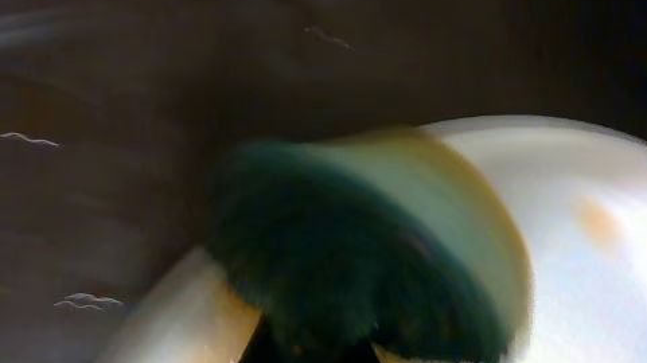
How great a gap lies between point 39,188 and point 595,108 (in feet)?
0.447

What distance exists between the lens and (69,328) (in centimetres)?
9.4

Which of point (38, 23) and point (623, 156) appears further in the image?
point (623, 156)

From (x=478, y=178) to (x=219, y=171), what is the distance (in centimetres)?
5.9

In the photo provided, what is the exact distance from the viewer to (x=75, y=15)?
0.279 ft

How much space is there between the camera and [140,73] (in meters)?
0.090

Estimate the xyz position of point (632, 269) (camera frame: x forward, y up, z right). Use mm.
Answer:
(114, -22, 79)

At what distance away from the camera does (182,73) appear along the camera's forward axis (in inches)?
3.62

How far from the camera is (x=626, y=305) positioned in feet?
0.383

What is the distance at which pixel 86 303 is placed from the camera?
9.4cm

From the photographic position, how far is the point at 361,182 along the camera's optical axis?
93mm

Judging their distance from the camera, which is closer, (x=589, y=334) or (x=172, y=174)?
(x=172, y=174)

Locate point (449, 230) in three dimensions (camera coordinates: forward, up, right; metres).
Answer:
(0.102, -0.011, 0.029)

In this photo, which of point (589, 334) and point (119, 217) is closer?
point (119, 217)

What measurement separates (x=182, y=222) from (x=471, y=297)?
69 millimetres

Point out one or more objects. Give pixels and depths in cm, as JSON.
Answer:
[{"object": "sponge", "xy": [351, 250], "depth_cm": 9.3}]

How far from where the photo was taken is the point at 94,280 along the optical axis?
0.309ft

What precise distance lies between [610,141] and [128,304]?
11.8 centimetres
